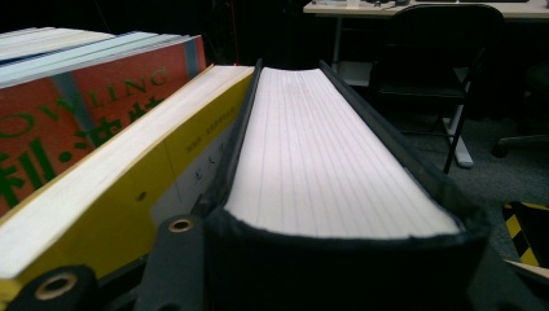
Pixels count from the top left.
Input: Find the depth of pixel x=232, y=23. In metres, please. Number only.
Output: 1.82
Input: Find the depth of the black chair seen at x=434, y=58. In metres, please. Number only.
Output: 1.51
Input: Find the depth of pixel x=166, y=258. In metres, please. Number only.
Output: 0.06
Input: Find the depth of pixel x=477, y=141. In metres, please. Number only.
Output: 1.62
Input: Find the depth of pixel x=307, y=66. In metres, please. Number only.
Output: 1.68
